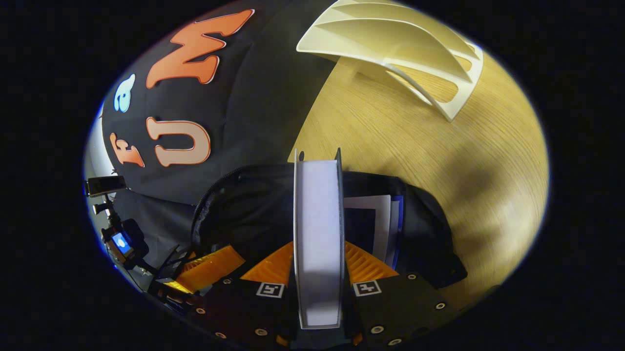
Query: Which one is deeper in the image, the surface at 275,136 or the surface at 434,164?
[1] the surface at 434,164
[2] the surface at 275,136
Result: 2
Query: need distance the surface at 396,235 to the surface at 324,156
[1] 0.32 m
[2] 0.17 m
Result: 1
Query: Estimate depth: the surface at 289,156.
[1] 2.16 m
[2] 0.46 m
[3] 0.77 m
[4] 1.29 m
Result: 3
